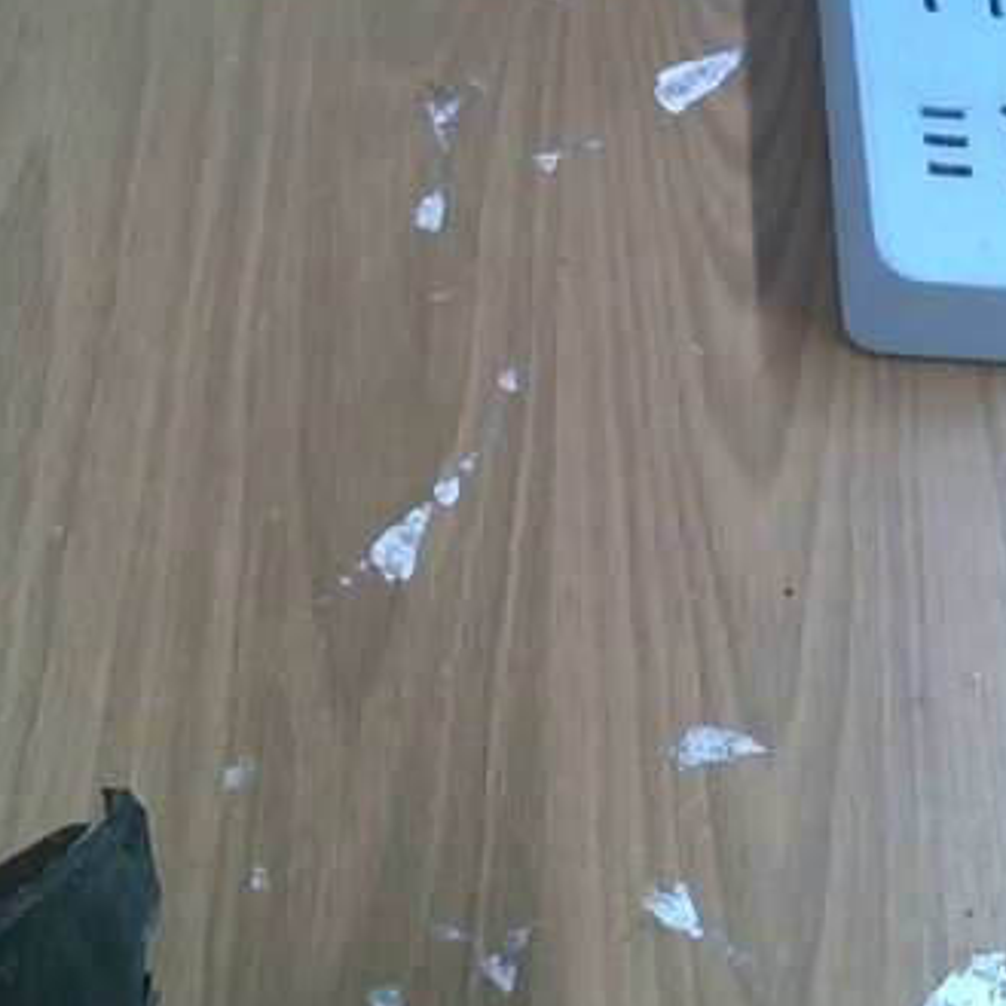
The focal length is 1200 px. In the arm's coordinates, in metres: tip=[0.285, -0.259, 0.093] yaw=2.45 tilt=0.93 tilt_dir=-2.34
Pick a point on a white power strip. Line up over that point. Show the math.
White power strip: at (970, 175)
Where the gripper would land: (603, 980)
Gap right in the image ~ 0.060 m
Gap up in the image ~ 0.124 m
Image right, in the arm's axes = (cos(yaw), sin(yaw)) = (cos(2.45), sin(2.45)) = (-0.770, 0.638)
Image up, in the arm's axes = (-sin(yaw), cos(yaw)) = (-0.638, -0.770)
Move = gap right * image right + gap up * image up = 0.060 * (-0.770, 0.638) + 0.124 * (-0.638, -0.770) = (-0.125, -0.057) m
Goal = tip + move = (0.285, -0.259) + (-0.125, -0.057) = (0.160, -0.316) m
Length of the move = sqrt((-0.125)**2 + (-0.057)**2) = 0.137 m
Lined up already (within 0.02 m)? 0.137 >= 0.02, so no
